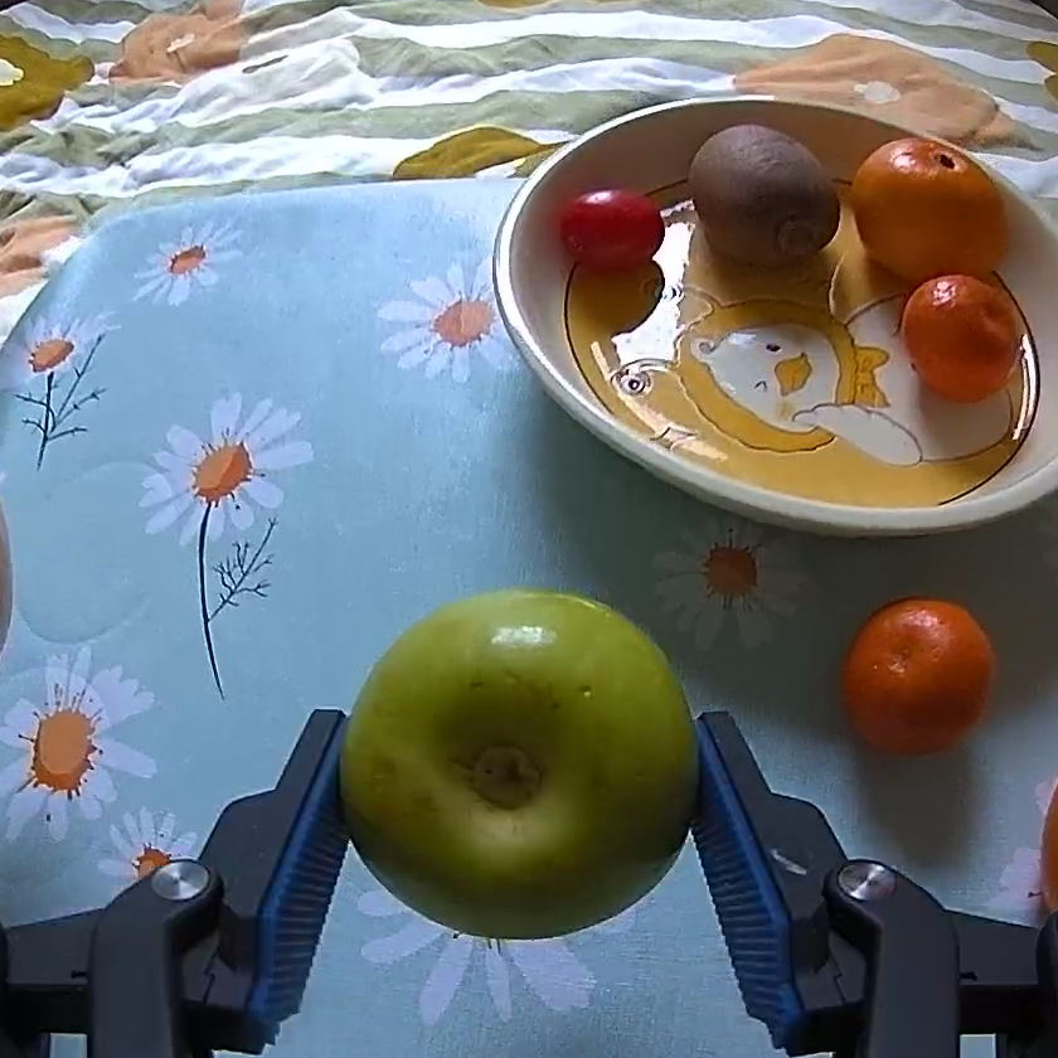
(1) Scanning the photo bottom row first and moving up, which gets encountered later, the red fruit at (615, 231) or the green apple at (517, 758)? Format: JSON
Solution: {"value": "the red fruit"}
(2) Using a camera frame where z increases straight out from the lens, is the z value of the green apple larger than that of the red fruit at (615, 231)? Format: JSON
Solution: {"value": "no"}
(3) If someone wrongly assumed the green apple and the red fruit at (615, 231) were equally far from the camera, would they underestimate or overestimate how big the green apple is compared with the red fruit at (615, 231)? Format: JSON
Solution: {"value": "overestimate"}
